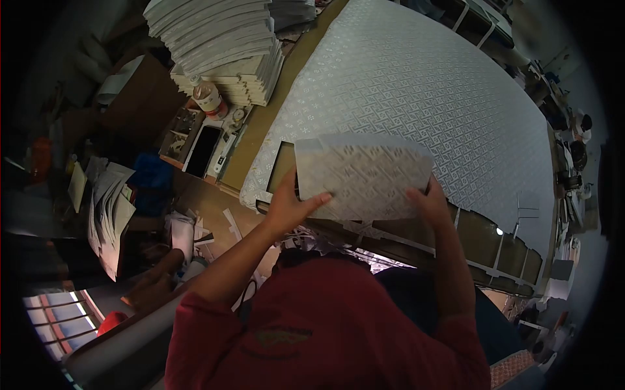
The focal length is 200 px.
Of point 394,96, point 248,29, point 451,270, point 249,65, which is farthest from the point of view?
point 394,96

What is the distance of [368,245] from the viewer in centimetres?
47.9

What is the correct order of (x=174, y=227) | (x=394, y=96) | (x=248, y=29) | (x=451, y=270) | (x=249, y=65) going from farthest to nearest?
(x=174, y=227)
(x=394, y=96)
(x=249, y=65)
(x=248, y=29)
(x=451, y=270)

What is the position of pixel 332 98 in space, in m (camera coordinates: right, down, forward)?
(0.068, -0.266, 0.537)

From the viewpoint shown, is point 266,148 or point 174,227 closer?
point 266,148

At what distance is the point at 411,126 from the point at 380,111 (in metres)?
0.103

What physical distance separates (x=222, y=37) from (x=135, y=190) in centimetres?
79.5

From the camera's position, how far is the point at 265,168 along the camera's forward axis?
50.5 cm

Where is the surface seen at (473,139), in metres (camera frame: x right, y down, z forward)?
(0.574, -0.176, 0.507)

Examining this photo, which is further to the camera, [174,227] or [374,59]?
[174,227]

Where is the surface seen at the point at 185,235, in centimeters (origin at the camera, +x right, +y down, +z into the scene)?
(-94.8, 34.9, 128.8)

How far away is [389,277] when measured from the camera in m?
0.710

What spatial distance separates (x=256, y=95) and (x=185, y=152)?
11.18 inches

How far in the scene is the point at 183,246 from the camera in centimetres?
127.7

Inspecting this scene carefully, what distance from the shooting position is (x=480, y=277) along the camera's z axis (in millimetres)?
442

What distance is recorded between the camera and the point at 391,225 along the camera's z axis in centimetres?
50.1

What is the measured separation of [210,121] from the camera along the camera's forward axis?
22.00 inches

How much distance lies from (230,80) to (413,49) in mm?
697

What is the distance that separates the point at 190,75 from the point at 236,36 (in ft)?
0.586

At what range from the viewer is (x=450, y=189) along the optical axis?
0.484 metres

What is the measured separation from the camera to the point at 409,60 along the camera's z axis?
0.558m

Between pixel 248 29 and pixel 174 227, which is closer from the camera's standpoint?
pixel 248 29

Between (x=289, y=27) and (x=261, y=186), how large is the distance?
0.664 metres
